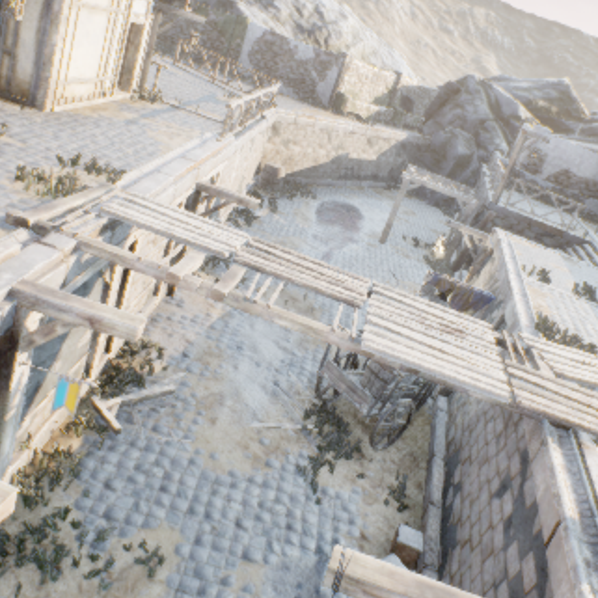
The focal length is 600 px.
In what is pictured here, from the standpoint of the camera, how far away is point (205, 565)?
8402mm

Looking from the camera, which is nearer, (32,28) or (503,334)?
(503,334)

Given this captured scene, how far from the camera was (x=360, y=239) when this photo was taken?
24280 millimetres

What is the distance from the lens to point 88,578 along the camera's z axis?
7.71 m

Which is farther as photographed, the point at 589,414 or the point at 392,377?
the point at 392,377

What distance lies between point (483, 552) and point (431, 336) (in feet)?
9.47

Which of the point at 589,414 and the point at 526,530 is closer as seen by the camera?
the point at 526,530

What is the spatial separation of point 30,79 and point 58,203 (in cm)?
632

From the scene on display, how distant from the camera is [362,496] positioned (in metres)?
10.5

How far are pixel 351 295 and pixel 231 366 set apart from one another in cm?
485

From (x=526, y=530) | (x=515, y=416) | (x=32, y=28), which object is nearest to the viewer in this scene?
(x=526, y=530)

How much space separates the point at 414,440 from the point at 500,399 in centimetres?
532

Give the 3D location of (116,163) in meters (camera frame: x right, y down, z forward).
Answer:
(-3.59, -2.74, 11.96)

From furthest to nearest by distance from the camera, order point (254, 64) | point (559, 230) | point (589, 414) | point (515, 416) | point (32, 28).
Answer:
point (254, 64) > point (559, 230) > point (32, 28) > point (515, 416) > point (589, 414)

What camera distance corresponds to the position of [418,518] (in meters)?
10.4

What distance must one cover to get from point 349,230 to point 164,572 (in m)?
18.5

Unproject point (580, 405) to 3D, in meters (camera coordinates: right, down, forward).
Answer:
(3.81, 1.41, 7.90)

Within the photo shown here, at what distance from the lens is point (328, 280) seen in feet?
29.9

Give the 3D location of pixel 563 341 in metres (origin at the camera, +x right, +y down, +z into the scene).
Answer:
(4.67, 0.73, 10.26)

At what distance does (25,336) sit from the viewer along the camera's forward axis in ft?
22.6

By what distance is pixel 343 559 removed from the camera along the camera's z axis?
4789 millimetres

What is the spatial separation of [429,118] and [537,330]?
3275 centimetres

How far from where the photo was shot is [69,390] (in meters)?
7.10
